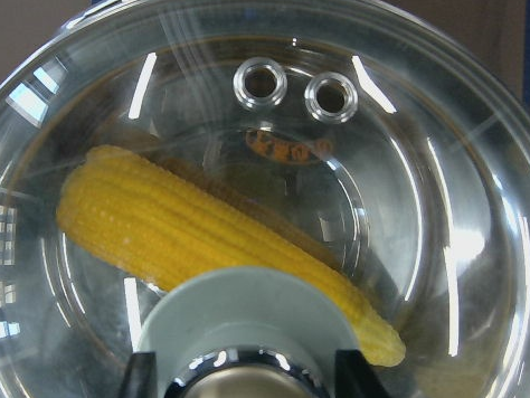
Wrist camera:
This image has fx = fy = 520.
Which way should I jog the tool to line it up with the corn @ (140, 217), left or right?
Left.
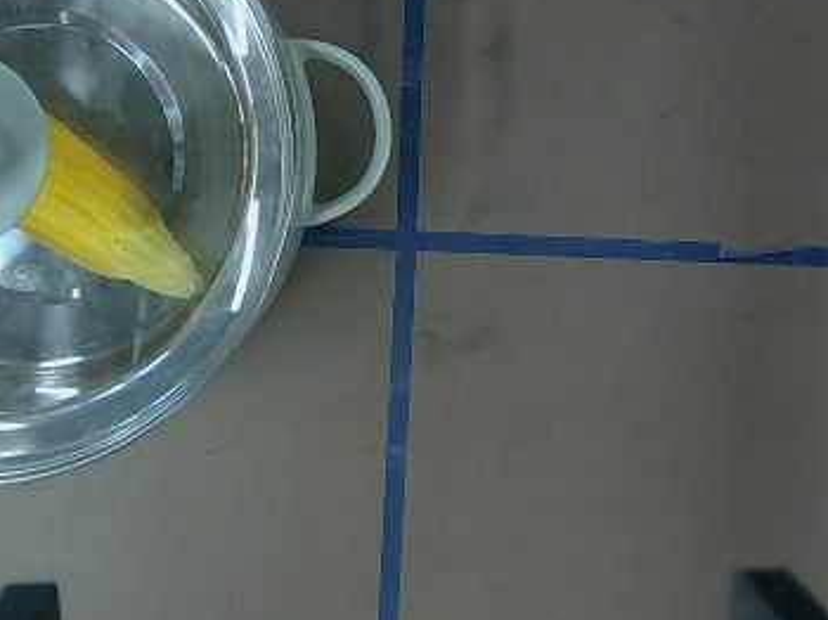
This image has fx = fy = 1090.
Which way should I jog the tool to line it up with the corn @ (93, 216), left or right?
Left.
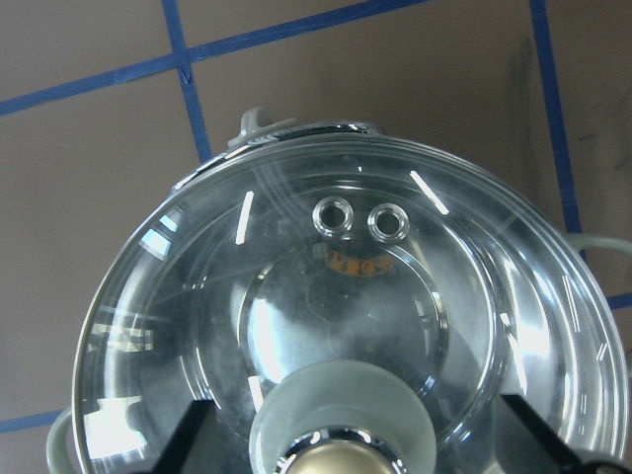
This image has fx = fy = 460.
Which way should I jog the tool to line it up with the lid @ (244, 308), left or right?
Left.
